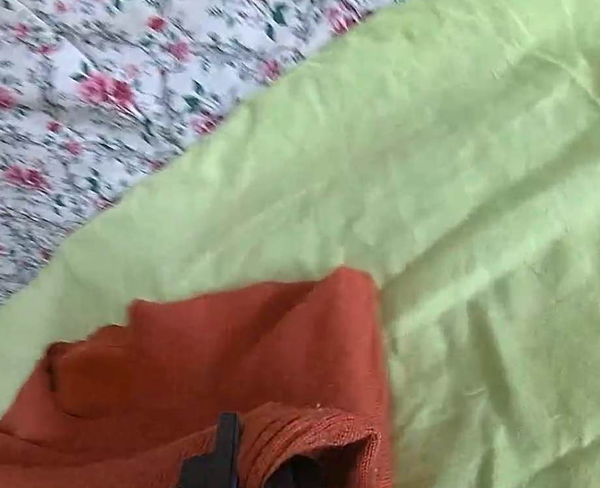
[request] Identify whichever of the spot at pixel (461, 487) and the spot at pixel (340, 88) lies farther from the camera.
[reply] The spot at pixel (340, 88).
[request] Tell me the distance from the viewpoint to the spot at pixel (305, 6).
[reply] Approximately 252 mm.
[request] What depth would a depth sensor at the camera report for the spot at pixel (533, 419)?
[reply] Approximately 97 mm.
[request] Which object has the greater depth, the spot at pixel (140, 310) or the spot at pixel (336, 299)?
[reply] The spot at pixel (140, 310).
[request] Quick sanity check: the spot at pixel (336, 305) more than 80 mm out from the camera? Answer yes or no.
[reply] Yes.
